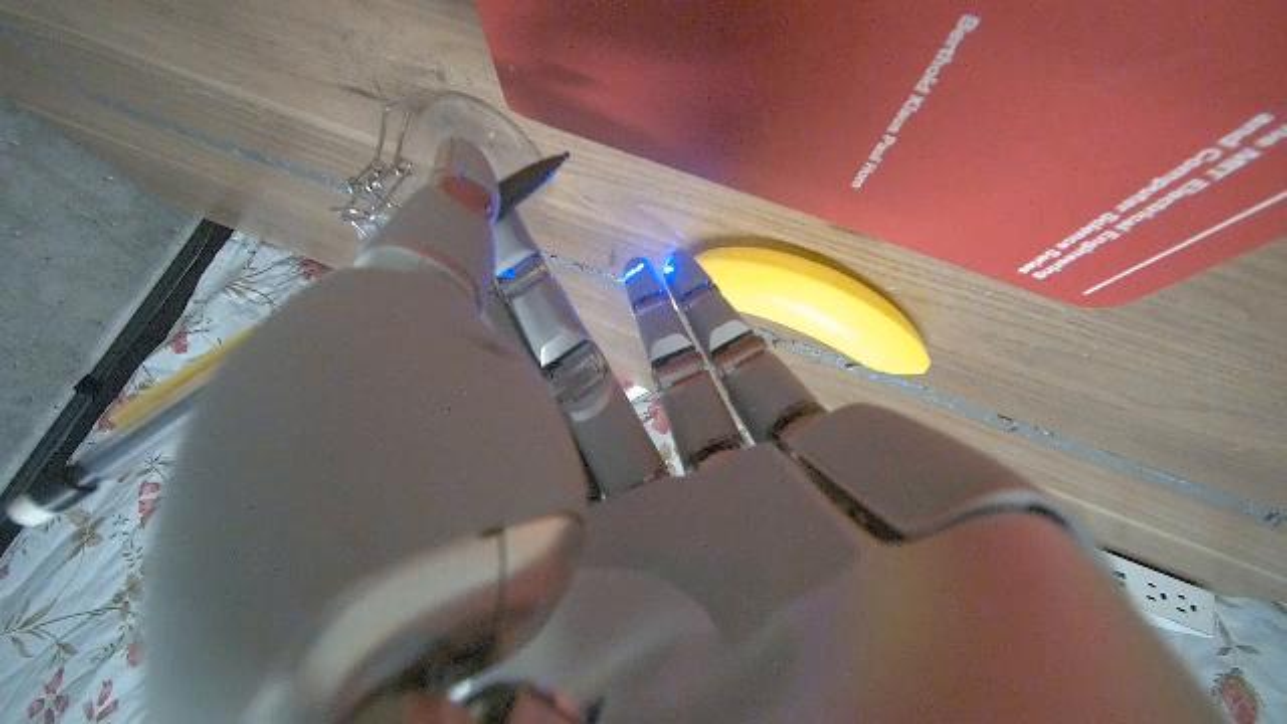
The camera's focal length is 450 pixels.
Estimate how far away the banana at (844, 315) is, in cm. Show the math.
Real span ~ 13.8 cm
Edge pixels: (702, 253), (925, 351)
Span in pixels = sqrt((925 - 702)**2 + (351 - 253)**2) = 244 px
Depth = focal length * real span / span in pixels = 450 * 13.8 / 244 = 25.5 cm
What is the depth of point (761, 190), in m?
0.169
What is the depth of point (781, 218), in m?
0.232
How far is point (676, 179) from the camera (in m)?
0.234
